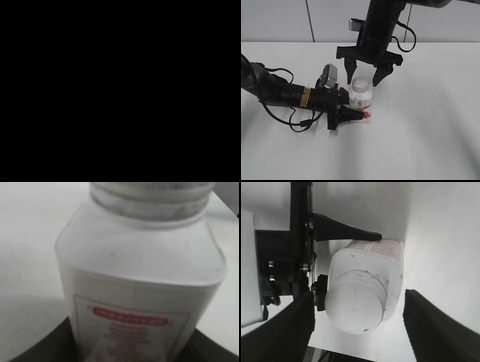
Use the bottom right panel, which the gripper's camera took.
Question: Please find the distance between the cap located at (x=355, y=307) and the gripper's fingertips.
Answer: 1.6 cm

